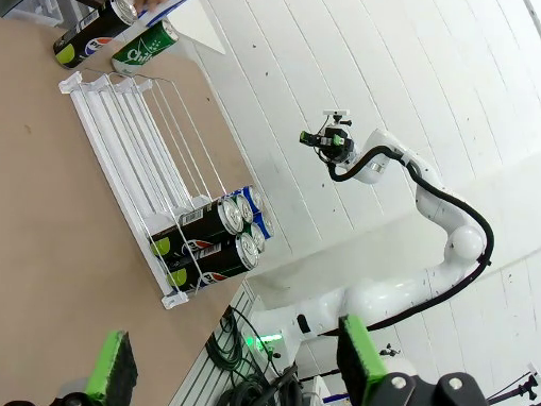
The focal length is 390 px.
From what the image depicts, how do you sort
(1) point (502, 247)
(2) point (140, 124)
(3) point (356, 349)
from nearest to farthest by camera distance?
(3) point (356, 349) → (2) point (140, 124) → (1) point (502, 247)

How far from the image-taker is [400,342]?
96.47 inches

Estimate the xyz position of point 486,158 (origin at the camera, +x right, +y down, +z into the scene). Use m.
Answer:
(1.226, -0.254, 1.948)

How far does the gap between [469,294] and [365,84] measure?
1.509m

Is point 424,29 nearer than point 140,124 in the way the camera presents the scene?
No

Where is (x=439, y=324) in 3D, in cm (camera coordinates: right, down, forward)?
(116.1, 81.7, 237.1)

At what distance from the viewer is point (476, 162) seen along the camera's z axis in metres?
1.961

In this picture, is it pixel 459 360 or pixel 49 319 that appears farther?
pixel 459 360

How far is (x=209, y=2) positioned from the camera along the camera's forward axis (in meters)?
1.900

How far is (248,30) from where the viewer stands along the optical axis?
1.929 metres

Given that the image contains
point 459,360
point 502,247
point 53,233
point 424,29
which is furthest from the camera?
point 459,360

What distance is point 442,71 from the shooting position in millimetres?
1849

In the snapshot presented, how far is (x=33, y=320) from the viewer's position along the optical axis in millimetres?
325

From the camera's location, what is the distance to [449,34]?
5.832 ft

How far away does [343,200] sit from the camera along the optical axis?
213.8 cm

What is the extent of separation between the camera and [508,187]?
197.3 centimetres

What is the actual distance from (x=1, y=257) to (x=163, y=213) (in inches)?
12.65

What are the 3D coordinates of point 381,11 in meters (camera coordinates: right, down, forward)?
(0.590, -1.004, 1.800)

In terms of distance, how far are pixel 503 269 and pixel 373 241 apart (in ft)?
3.114

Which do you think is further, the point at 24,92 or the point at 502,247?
the point at 502,247

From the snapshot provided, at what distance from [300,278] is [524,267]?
1.520 meters

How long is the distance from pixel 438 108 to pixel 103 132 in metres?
1.836

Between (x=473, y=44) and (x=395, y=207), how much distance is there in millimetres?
1024
